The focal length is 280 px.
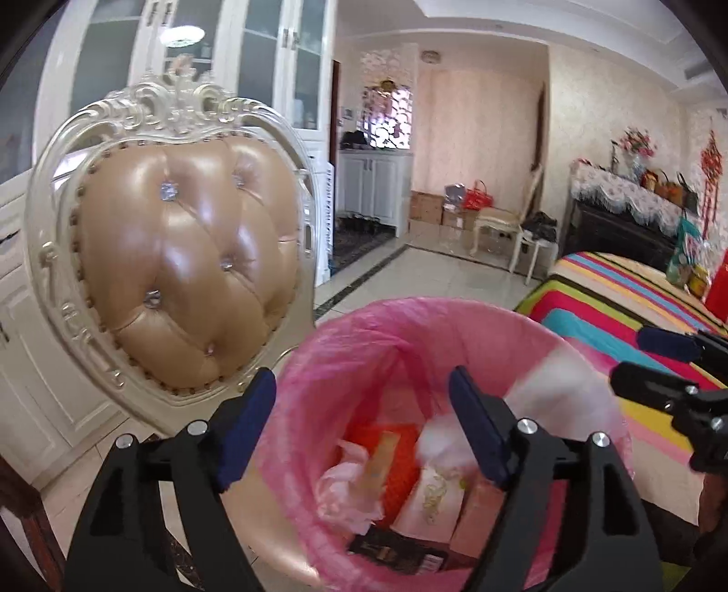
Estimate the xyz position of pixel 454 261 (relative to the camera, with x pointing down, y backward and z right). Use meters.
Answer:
(-0.367, -2.619, 0.893)

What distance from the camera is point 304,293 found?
1.934ft

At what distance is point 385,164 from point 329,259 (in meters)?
1.506

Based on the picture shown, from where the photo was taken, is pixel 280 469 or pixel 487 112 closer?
pixel 280 469

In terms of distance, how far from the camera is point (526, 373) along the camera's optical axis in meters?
0.216

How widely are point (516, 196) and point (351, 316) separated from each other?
4.066 metres

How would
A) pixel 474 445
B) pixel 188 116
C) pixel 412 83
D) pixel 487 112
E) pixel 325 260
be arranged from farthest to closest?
1. pixel 487 112
2. pixel 412 83
3. pixel 325 260
4. pixel 188 116
5. pixel 474 445

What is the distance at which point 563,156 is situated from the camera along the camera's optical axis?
1888 mm

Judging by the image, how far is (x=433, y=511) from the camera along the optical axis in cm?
18.8

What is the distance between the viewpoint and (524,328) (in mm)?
217

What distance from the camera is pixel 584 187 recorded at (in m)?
1.672

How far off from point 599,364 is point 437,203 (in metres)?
3.924

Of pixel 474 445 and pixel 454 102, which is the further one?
pixel 454 102

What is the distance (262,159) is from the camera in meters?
0.421

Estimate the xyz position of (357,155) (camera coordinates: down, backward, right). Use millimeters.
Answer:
(-1667, -2959, -64)

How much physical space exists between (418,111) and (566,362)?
4.444 meters

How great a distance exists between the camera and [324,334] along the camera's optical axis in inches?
7.39

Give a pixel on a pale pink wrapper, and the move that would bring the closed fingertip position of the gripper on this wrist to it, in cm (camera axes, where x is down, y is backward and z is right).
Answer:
(346, 492), offset (13.1, -6.9, -1.4)
